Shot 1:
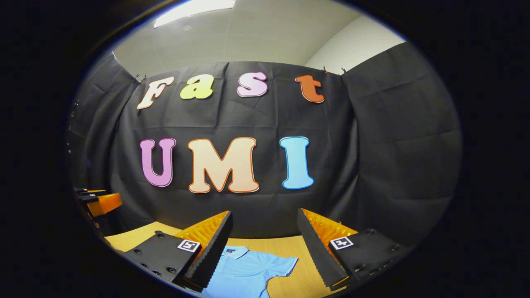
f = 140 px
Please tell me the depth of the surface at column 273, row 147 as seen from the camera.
68.4 cm

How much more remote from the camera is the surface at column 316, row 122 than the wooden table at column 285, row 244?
26.1 cm

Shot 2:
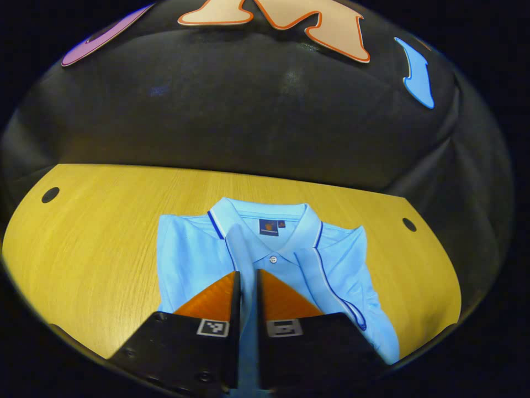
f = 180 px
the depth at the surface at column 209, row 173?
29.6 cm

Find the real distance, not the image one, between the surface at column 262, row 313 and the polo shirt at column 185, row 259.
11.0 cm

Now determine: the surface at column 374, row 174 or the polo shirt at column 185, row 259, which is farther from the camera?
the surface at column 374, row 174

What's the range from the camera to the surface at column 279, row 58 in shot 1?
203.7 cm

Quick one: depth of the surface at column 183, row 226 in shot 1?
54.0 cm

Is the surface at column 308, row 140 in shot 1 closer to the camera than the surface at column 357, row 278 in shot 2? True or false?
false

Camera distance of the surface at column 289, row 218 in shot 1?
61.2 cm

